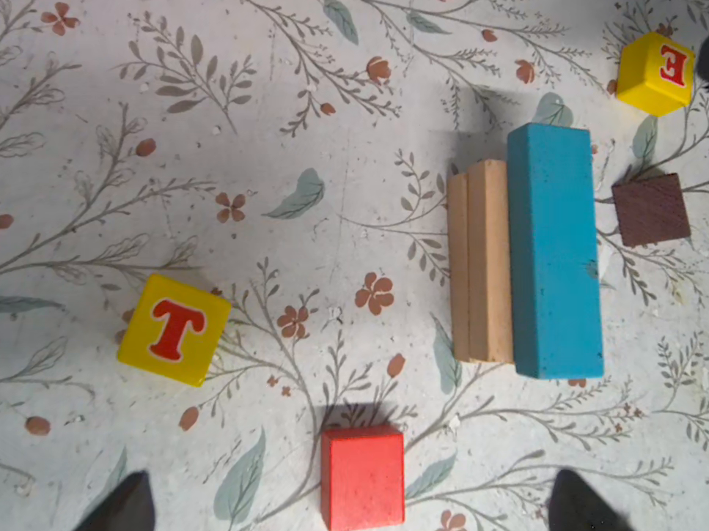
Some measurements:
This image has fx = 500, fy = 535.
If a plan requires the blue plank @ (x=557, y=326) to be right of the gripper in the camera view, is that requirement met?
Yes

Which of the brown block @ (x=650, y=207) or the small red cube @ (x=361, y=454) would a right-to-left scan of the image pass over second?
The small red cube

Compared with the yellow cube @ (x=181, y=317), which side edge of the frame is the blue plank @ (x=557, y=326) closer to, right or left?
Right

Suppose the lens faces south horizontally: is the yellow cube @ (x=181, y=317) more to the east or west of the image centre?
East

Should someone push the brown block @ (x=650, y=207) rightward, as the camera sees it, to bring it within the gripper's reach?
No

